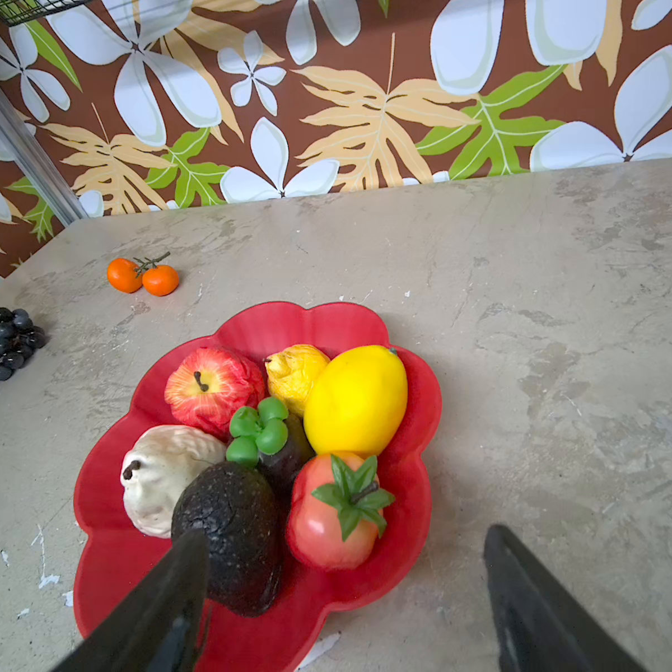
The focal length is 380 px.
**Question:** Can you tell me whether the bowl seen at column 271, row 640 or the apple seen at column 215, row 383 is farther from the gripper's fingertips?
**Answer:** The apple

**Question:** which way from the jaws is the avocado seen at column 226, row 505 in the image, right or left?
**Answer:** Left

**Question:** The small lemon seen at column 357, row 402 is where the avocado has to end up. Which way does it move, left or right?
**Answer:** Right

